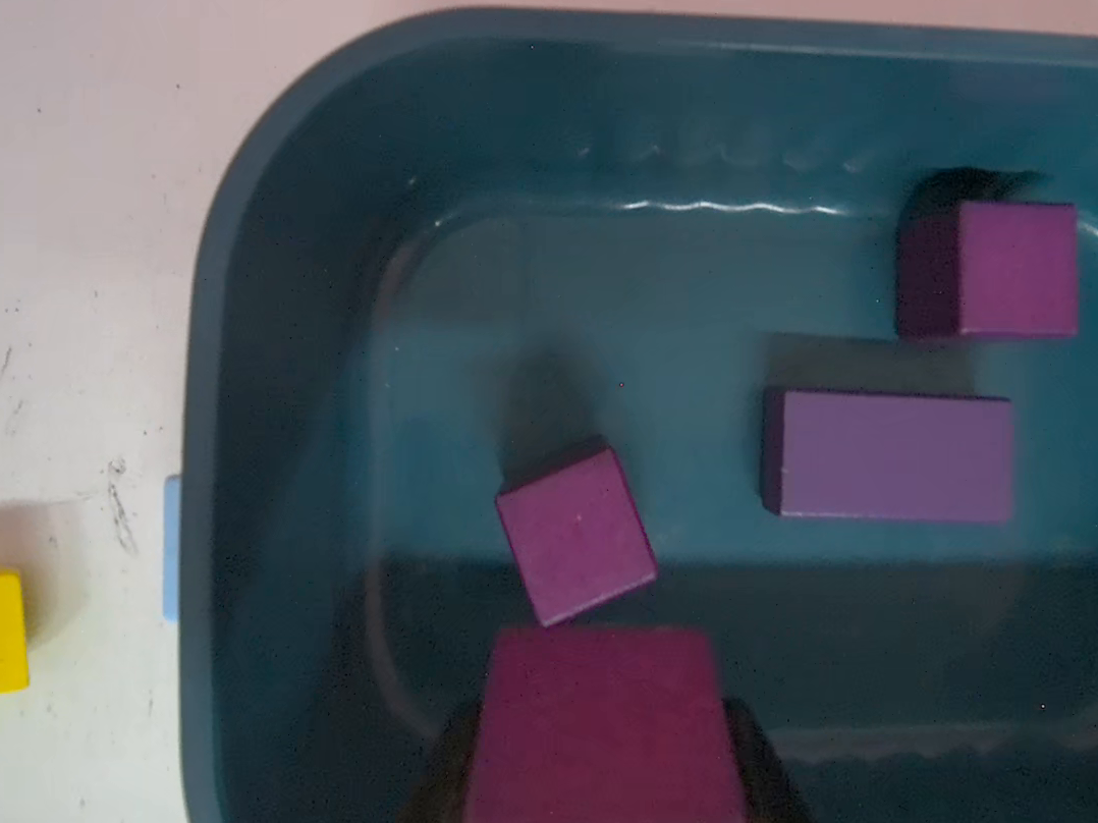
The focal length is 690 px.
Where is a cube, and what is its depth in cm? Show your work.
Position in the image: (607, 803)
Edge pixels: (464, 803), (745, 803)
Apparent span = 745 - 464 = 281 px
Real span ~ 3.1 cm
Depth = focal length * real span / apparent span = 690 * 3.1 / 281 = 7.6 cm
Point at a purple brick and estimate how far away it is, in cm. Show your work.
Position in the image: (859, 454)
Edge pixels: (762, 451), (1013, 462)
Apparent span = sqrt((1013 - 762)**2 + (462 - 451)**2) = 251 px
Real span ~ 6.1 cm
Depth = focal length * real span / apparent span = 690 * 6.1 / 251 = 16.8 cm
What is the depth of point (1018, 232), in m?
0.157
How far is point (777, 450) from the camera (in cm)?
17.0
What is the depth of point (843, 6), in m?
0.187
